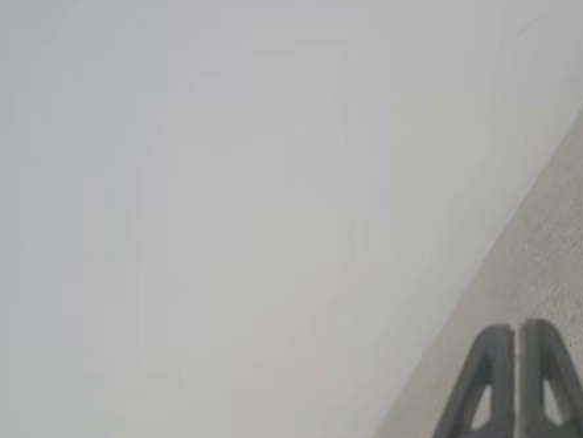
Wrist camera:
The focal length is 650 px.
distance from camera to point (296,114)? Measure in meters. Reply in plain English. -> Point (296,114) sits 0.558 meters from the camera.
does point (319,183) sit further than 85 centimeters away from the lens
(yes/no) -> no
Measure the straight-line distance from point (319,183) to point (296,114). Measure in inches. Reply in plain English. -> The Euclidean distance from point (319,183) to point (296,114) measures 2.5 inches.
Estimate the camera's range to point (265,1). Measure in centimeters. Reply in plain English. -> Point (265,1) appears at a camera distance of 52.0 centimeters.
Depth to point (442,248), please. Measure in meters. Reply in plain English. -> Relative to the camera, point (442,248) sits at a depth of 0.598 meters.
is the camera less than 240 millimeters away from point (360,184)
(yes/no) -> no
